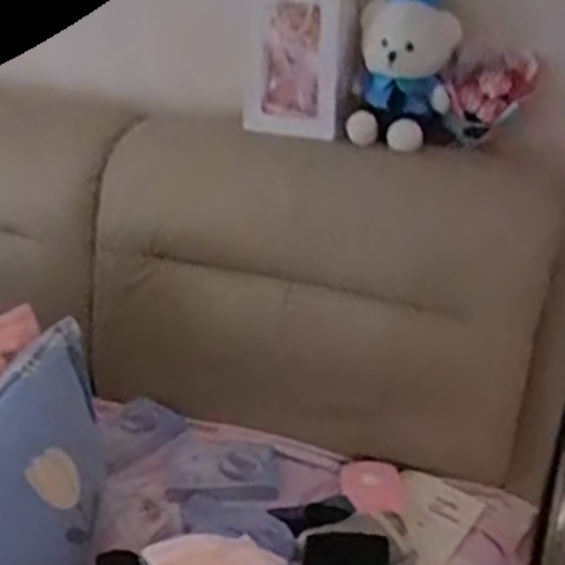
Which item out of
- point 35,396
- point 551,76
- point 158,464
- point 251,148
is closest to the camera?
point 35,396

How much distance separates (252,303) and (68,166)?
549 mm

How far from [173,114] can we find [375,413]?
0.835m

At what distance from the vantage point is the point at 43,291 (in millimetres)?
2012

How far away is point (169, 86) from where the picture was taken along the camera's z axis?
1.854 metres

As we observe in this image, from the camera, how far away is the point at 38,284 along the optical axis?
2.012 metres

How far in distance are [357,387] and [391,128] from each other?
60.6 cm

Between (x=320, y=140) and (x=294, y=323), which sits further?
(x=294, y=323)

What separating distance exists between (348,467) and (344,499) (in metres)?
0.082

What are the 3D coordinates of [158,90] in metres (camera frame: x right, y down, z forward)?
(-0.279, -0.430, 1.858)

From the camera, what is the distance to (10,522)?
45.80 inches

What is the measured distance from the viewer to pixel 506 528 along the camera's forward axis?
1.555m

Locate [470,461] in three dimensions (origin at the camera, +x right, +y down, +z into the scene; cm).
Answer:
(40.5, 38.7, 172.3)

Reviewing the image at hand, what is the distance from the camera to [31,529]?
118.4 centimetres

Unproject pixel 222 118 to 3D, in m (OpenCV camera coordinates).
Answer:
(-0.136, -0.369, 1.862)

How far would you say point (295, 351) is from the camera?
1.991 meters

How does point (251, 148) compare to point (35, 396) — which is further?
point (251, 148)

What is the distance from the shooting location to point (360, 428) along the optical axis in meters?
1.948

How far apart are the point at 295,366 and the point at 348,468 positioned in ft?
1.734

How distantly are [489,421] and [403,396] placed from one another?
234mm

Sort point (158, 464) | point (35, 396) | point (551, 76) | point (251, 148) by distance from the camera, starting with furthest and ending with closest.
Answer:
1. point (251, 148)
2. point (551, 76)
3. point (158, 464)
4. point (35, 396)

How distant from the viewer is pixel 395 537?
1322 millimetres

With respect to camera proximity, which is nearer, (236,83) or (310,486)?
(310,486)
